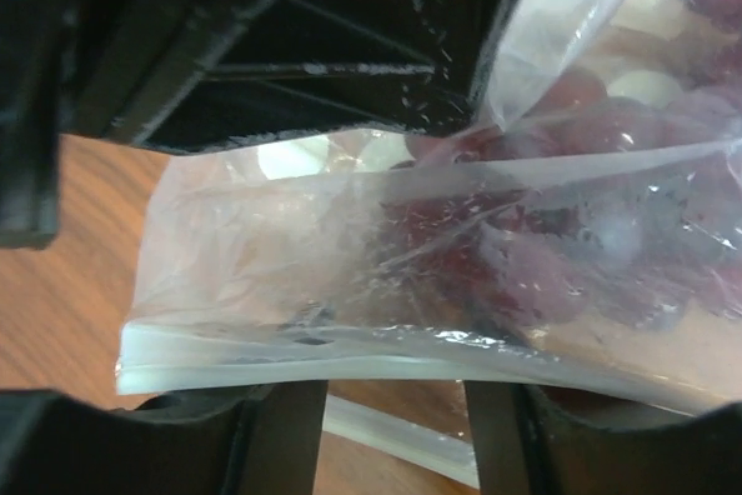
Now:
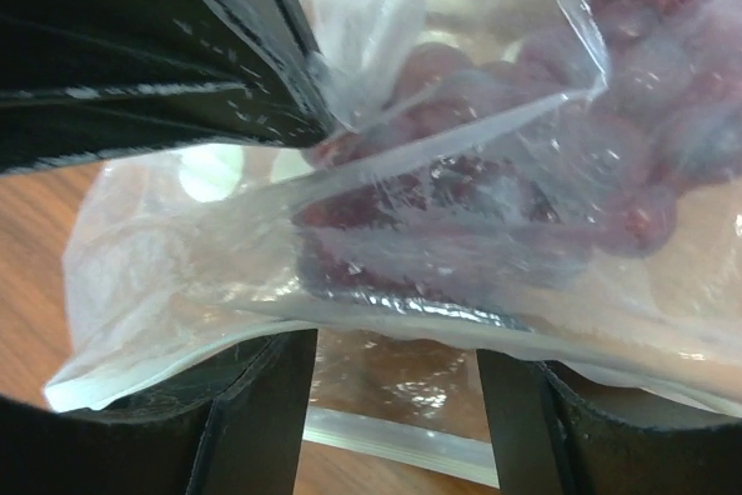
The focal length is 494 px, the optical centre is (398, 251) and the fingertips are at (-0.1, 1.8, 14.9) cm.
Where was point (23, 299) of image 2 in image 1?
[82, 300]
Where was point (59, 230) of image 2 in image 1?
[123, 232]
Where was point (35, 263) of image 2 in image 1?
[97, 264]
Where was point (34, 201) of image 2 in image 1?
[100, 202]
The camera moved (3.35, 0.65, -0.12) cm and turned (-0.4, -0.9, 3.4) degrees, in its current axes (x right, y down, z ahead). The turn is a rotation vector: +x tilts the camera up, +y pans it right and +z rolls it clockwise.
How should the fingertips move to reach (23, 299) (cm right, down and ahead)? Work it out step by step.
In image 1: (82, 300)
Lens distortion: small
With the camera's turn undone = (82, 300) rotated by (0.4, 0.9, -3.4) degrees = (96, 314)
Parallax in x = 96 - 23 = 73 px
Pixels from centre = 96 - 398 = -302 px
Depth = (focal length × move right - pixels from centre × move ahead) / parallax = (494 × 3.35 - (-302) × (-0.12)) / 73 = (1654.9 - 36.24) / 73 = 1618.66 / 73 = 22.2 cm
Right of the camera ≈ -17.2 cm
Down from the camera ≈ 2.2 cm
Offset = (right, down, depth) - fingertips = (-17.2, 2.2, 22.2) - (-0.1, 1.8, 14.9) = (-17.1, 0.4, 7.3) cm
Would the fingertips close on that exact spot? no
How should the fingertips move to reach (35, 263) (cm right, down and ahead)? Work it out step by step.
In image 1: (97, 264)
Lens distortion: small
With the camera's turn undone = (97, 264) rotated by (0.4, 0.9, -3.4) degrees = (109, 278)
Parallax in x = 109 - 35 = 74 px
Pixels from centre = 109 - 398 = -289 px
Depth = (focal length × move right - pixels from centre × move ahead) / parallax = (494 × 3.35 - (-289) × (-0.12)) / 74 = (1654.9 - 34.68) / 74 = 1620.22 / 74 = 21.9 cm
Right of the camera ≈ -16.4 cm
Down from the camera ≈ 0.5 cm
Offset = (right, down, depth) - fingertips = (-16.4, 0.5, 21.9) - (-0.1, 1.8, 14.9) = (-16.3, -1.3, 7.0) cm
Would the fingertips close on that exact spot? no
